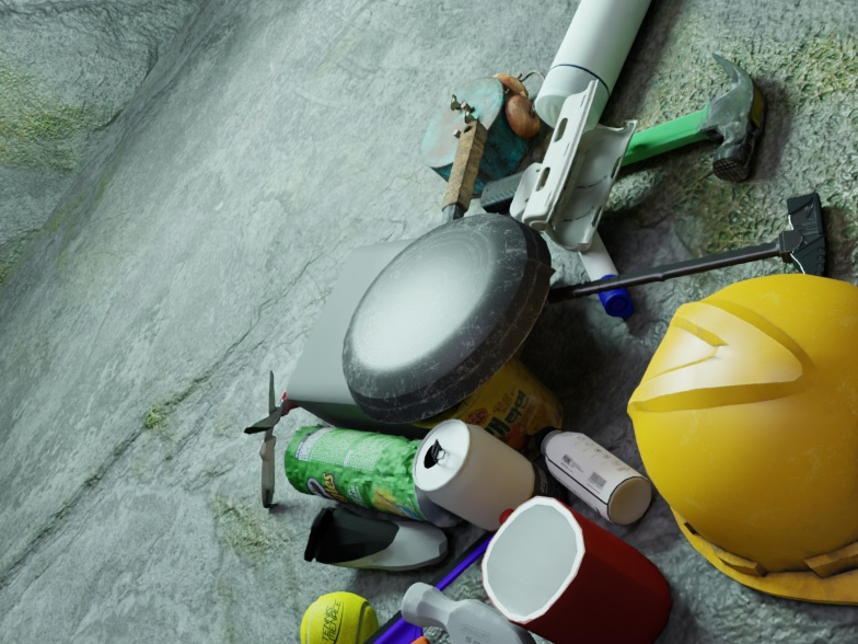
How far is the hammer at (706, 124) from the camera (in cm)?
93.5
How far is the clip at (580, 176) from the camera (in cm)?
88.6
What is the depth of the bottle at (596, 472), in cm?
75.6
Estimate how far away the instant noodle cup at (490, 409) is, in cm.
81.8
